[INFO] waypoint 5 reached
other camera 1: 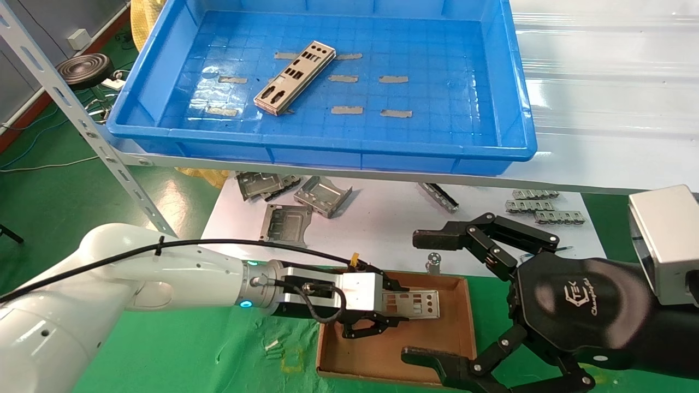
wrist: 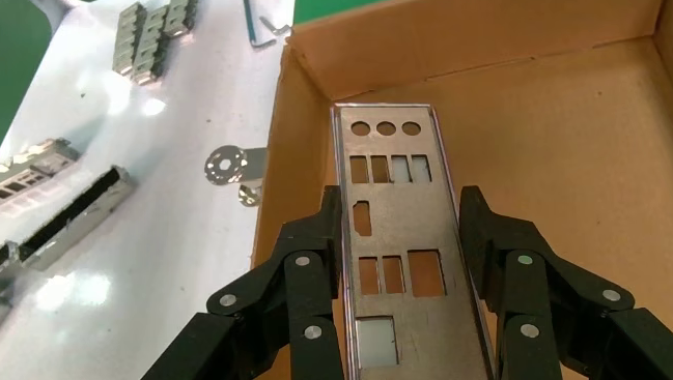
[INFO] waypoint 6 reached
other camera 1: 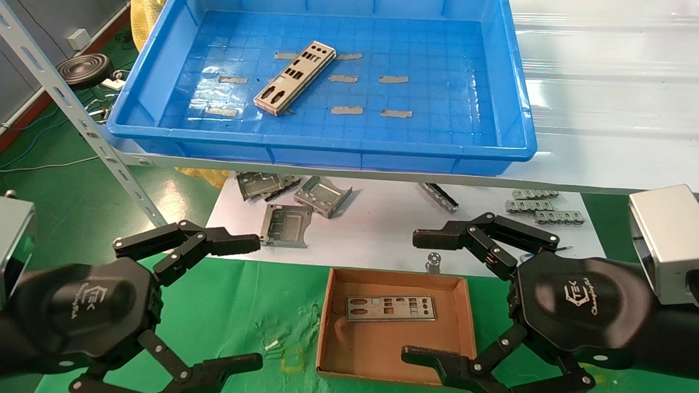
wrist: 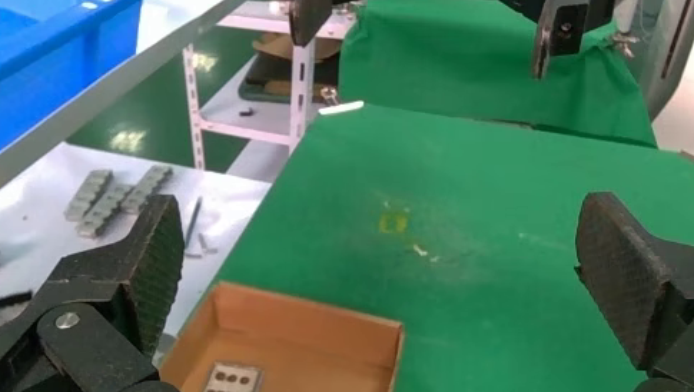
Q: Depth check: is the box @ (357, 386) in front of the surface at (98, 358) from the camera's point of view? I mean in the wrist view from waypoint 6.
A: no
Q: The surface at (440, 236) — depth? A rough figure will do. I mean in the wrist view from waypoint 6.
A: Roughly 29 inches from the viewpoint.
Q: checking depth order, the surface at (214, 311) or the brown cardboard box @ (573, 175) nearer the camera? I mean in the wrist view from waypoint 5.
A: That's the surface at (214, 311).
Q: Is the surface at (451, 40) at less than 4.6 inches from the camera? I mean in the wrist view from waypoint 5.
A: no
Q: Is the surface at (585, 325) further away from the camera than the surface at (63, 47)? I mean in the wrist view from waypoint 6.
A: yes
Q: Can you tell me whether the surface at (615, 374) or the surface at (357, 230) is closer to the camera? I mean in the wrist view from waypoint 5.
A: the surface at (615, 374)
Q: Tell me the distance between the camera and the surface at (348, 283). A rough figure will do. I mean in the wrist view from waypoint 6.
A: 26 inches.
